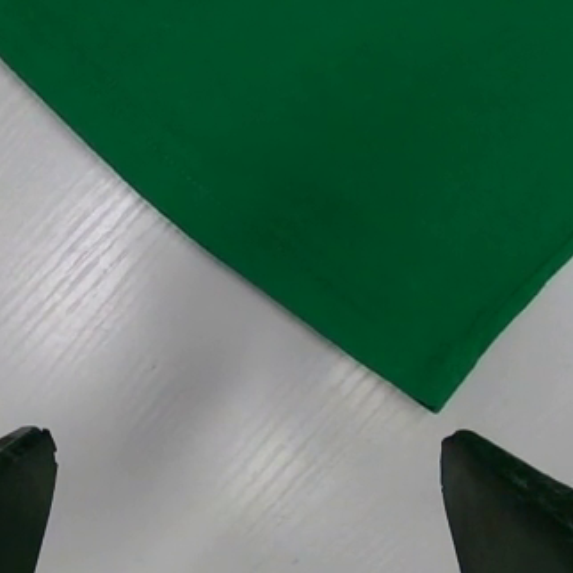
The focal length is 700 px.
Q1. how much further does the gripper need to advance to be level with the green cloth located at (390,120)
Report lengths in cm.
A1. 12.2 cm

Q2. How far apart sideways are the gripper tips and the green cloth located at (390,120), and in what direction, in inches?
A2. 1.7 in right

